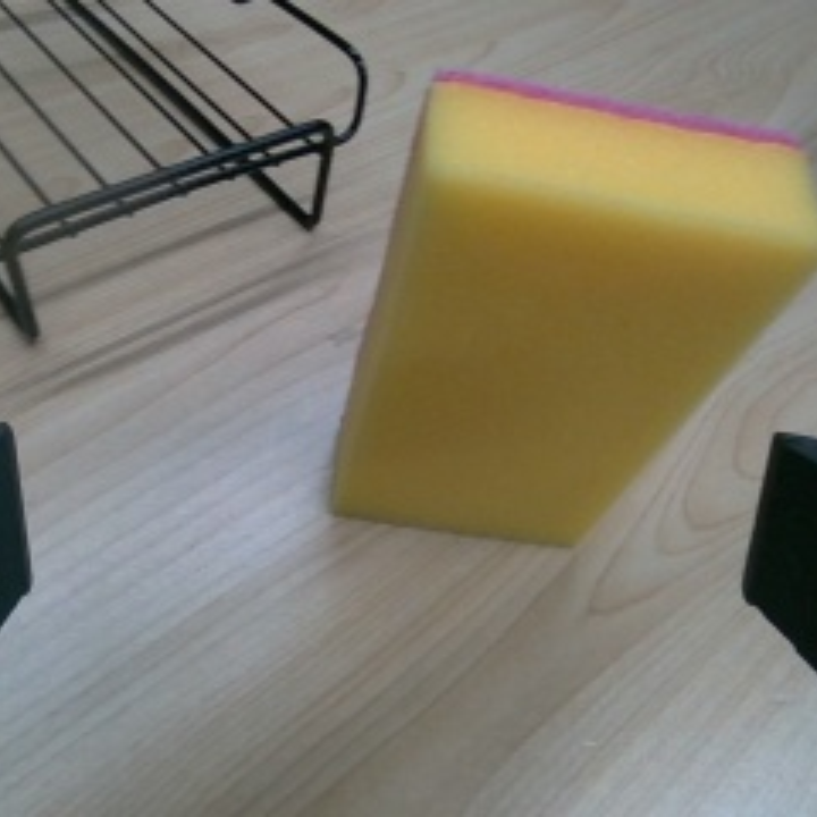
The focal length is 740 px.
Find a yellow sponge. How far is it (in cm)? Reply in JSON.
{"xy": [614, 239], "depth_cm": 12.2}
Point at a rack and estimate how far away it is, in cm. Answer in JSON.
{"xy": [56, 110], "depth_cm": 29.1}
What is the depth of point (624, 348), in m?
0.14
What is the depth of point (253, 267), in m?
0.25
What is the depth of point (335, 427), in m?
0.22
